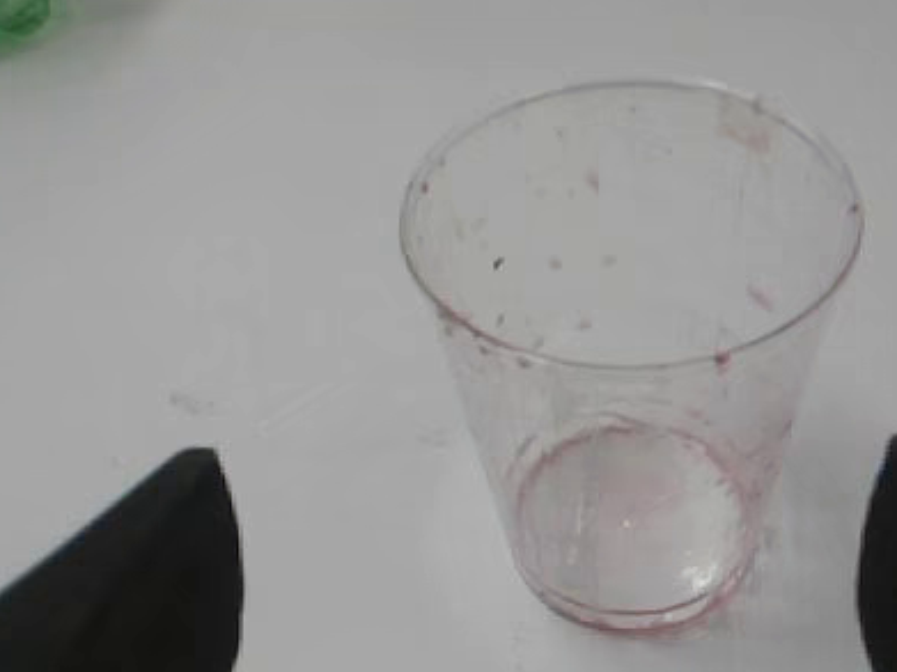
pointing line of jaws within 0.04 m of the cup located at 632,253 Yep
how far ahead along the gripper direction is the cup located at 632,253 0.114 m
